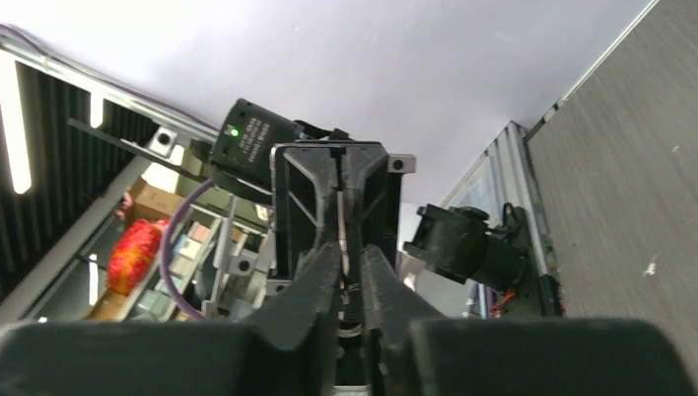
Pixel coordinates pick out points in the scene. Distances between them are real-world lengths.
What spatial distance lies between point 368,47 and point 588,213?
1.394 ft

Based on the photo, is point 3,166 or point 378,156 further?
point 3,166

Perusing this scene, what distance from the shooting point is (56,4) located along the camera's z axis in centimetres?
73.8

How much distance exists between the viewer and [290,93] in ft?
2.571

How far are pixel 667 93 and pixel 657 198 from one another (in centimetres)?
12.5

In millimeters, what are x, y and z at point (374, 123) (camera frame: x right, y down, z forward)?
(48, -139, 802)

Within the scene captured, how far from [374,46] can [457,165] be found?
0.286 meters

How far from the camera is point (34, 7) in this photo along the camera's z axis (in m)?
0.749

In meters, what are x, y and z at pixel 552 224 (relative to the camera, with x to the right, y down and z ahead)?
(0.255, 0.033, 0.528)

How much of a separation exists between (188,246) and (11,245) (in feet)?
4.426

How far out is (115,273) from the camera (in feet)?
11.739

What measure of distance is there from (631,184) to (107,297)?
13.089ft

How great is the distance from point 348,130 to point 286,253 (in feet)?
1.927

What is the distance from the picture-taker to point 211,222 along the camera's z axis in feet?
14.368

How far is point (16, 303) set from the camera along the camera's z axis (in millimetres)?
3503

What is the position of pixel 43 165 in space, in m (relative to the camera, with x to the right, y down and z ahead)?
(-2.356, -0.251, 3.313)

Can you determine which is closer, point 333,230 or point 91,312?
point 333,230

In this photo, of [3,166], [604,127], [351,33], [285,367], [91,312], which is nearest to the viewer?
[285,367]

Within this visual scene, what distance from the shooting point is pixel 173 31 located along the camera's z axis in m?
0.737

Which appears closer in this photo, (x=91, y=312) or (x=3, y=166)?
(x=3, y=166)

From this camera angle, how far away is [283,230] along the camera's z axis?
243 mm

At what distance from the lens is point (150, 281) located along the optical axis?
3764mm

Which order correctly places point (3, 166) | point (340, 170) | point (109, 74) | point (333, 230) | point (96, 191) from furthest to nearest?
point (96, 191), point (3, 166), point (109, 74), point (340, 170), point (333, 230)
